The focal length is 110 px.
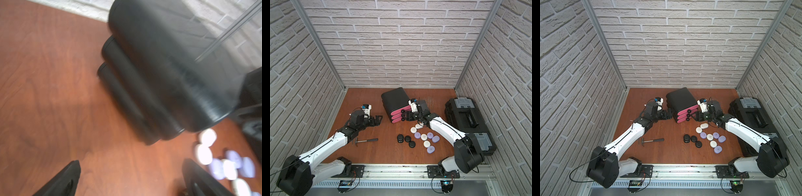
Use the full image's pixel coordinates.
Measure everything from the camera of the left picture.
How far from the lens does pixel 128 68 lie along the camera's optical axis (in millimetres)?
186

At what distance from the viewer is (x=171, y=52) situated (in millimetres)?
138

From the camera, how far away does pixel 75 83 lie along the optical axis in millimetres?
260

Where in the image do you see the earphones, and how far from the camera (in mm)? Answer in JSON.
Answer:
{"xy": [208, 136], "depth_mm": 323}

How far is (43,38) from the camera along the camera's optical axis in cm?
27.8

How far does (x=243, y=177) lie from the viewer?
1.094ft

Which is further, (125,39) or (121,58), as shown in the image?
(121,58)

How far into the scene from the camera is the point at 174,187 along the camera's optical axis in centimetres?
24.5

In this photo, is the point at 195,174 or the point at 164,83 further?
the point at 164,83

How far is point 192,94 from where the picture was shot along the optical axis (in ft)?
0.43

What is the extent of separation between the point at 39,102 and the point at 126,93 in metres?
0.17

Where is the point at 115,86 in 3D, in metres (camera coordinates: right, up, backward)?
(-0.032, 0.023, -0.230)

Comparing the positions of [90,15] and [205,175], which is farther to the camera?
[90,15]

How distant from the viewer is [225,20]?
56.5 centimetres

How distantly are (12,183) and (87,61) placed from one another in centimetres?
25.6

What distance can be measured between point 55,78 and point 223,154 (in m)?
0.52

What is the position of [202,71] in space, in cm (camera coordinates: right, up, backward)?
(8.5, 2.9, -13.1)

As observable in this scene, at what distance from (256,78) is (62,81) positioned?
61.9 centimetres
